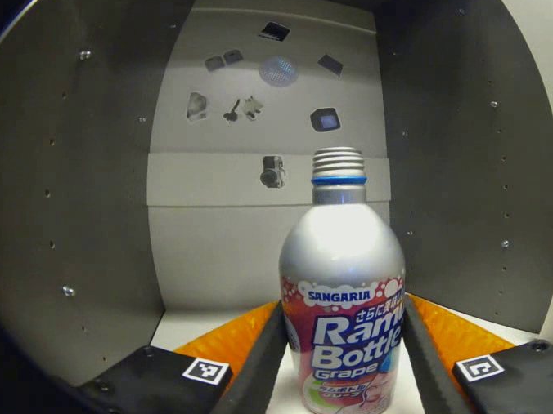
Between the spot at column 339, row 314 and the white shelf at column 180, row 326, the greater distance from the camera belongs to the white shelf at column 180, row 326.
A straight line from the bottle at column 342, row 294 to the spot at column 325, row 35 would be 44.9 cm long.
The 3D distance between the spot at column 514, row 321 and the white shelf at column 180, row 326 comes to 37.1 cm.
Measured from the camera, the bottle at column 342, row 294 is 9.7 cm away.
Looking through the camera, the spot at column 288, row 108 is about 34.6 cm away.
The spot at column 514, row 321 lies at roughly 14.9 cm from the camera.
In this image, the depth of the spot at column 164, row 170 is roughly 31.7 cm.
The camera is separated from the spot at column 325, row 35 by 35.3 cm.
